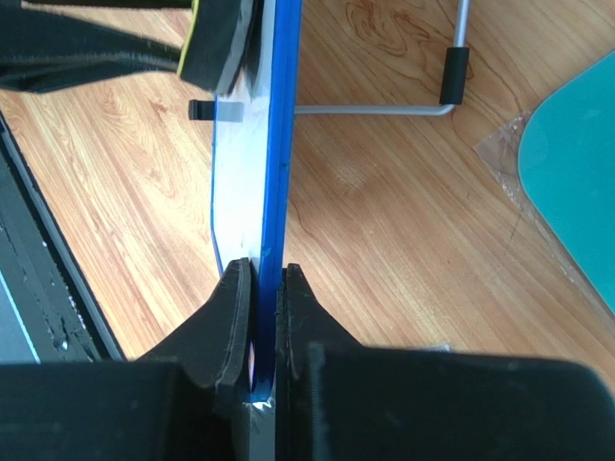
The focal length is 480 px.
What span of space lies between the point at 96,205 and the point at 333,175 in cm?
26.3

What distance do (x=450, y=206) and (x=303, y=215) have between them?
92 millimetres

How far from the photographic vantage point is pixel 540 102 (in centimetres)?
22.4

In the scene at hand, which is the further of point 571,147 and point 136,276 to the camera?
point 136,276

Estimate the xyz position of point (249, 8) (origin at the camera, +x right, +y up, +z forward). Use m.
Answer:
(-0.016, 0.060, 0.127)

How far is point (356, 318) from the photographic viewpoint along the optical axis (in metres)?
0.295

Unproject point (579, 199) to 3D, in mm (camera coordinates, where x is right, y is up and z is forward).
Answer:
(118, 14, 220)

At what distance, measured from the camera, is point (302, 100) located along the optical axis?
0.293m

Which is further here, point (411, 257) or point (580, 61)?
point (411, 257)

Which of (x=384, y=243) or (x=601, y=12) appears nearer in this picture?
(x=601, y=12)

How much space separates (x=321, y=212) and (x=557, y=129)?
0.434 feet

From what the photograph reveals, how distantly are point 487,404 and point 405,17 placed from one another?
25.2cm

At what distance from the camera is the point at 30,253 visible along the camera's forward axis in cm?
52.6

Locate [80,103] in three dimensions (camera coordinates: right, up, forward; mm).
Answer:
(-215, 120, 434)

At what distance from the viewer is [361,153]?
277 millimetres

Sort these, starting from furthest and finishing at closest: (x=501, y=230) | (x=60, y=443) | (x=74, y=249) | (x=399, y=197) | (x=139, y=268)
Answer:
(x=74, y=249) → (x=139, y=268) → (x=399, y=197) → (x=501, y=230) → (x=60, y=443)

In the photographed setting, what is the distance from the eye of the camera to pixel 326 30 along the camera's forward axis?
0.276m

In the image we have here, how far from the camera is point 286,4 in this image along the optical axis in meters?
0.105

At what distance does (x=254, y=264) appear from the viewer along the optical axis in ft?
0.414

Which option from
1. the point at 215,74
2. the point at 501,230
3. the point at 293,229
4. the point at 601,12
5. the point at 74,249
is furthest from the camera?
the point at 74,249

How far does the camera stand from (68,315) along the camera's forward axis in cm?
49.2

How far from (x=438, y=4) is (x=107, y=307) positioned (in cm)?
38.3

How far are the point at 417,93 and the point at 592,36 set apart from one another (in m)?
0.077
